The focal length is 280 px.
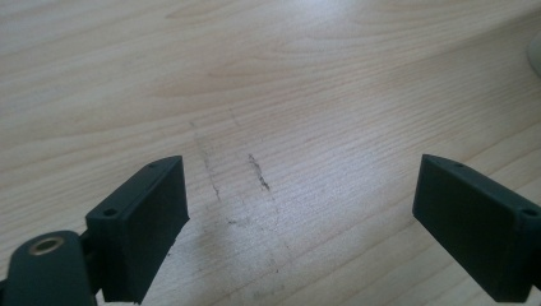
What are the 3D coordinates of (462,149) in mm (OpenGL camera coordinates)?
(92, 1, -132)

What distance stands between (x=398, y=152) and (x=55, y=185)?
0.16 meters

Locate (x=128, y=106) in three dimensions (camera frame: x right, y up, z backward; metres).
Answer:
(-0.075, 0.024, -0.145)

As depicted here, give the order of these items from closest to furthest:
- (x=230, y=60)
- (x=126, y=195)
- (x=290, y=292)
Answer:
(x=126, y=195)
(x=290, y=292)
(x=230, y=60)

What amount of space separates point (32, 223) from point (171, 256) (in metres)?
0.07

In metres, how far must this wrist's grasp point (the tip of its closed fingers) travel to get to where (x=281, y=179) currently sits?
0.01

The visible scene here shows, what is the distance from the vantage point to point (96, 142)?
0.447 ft

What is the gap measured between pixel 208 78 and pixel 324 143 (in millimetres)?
72

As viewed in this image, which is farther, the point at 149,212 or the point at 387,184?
the point at 387,184

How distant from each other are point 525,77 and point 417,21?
65 millimetres

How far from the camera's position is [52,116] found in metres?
0.14

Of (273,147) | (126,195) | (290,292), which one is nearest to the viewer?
(126,195)

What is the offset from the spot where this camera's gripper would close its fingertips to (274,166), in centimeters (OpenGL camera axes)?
(-0.8, 0.1, -1.6)

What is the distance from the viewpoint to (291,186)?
0.12 metres

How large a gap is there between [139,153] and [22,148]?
5.9 centimetres

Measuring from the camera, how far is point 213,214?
0.12 meters

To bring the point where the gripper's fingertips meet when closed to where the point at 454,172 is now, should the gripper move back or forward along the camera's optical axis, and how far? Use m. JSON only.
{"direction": "back", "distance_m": 0.035}

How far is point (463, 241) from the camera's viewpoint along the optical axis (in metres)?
0.07

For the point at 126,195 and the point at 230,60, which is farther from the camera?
the point at 230,60

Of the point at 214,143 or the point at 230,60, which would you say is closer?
the point at 214,143

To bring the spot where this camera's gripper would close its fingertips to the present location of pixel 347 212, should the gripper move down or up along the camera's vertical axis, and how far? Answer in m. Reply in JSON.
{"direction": "down", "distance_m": 0.018}

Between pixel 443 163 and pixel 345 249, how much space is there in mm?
52

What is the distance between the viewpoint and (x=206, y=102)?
0.475 ft

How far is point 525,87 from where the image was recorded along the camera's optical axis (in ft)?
0.48

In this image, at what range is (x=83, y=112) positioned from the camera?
0.14 meters

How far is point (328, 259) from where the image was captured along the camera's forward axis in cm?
11.3

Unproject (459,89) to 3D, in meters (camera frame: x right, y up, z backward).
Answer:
(0.100, 0.034, -0.147)
